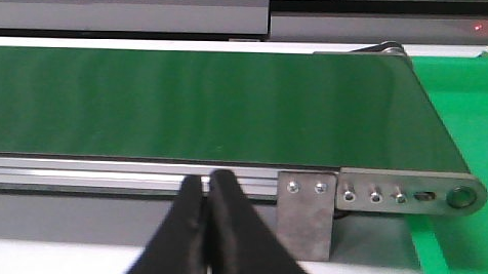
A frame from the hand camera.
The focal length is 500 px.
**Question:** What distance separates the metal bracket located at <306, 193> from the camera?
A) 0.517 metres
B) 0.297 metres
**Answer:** B

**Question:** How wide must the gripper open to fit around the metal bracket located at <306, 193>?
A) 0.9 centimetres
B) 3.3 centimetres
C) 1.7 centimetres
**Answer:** B

